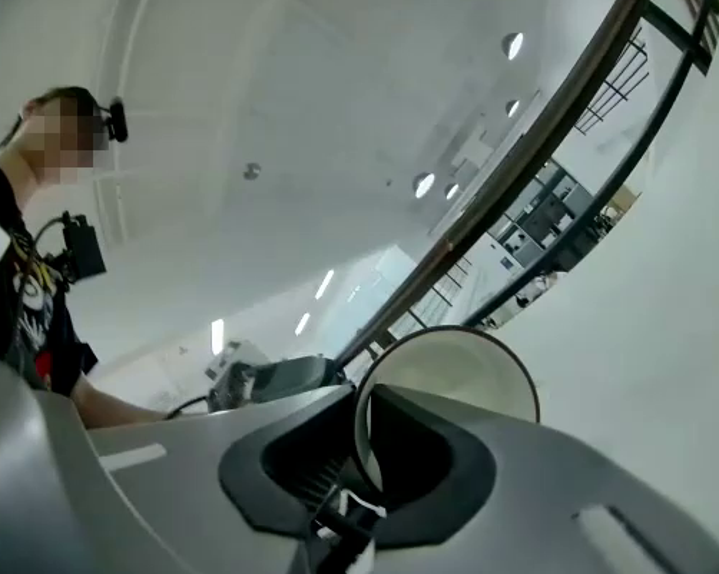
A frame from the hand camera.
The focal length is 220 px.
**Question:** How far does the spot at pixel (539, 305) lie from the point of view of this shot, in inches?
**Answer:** 14.2 in

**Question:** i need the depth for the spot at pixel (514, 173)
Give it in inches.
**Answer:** 15.7 in

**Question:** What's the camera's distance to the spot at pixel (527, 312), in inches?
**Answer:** 15.1 in

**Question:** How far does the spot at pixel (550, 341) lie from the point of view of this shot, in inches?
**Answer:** 10.2 in

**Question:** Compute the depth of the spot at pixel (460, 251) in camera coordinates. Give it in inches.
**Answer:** 21.2 in

